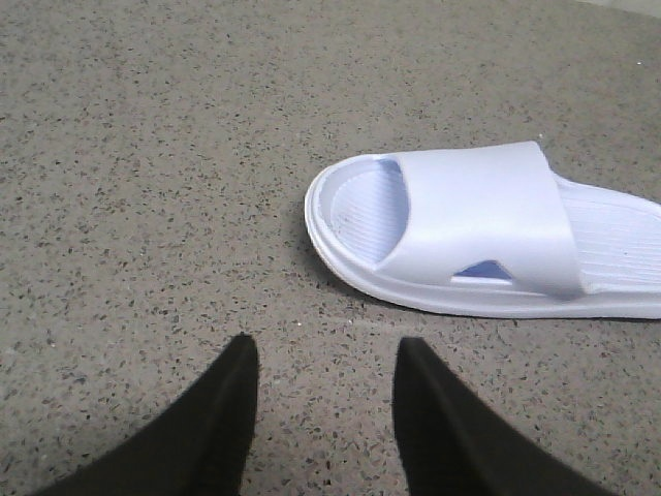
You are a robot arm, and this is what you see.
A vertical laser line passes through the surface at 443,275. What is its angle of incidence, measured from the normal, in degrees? 69
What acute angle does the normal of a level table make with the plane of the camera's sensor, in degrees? 52
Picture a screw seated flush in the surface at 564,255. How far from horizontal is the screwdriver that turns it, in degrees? 38
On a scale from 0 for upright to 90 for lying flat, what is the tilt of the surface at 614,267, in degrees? 83
